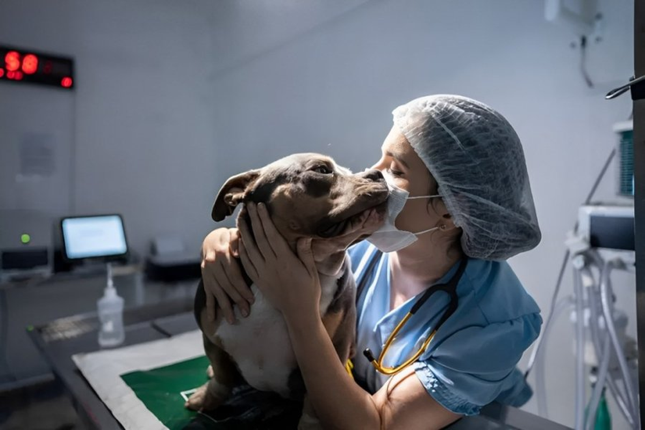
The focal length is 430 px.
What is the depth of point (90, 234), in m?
2.148
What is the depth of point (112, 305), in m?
1.353
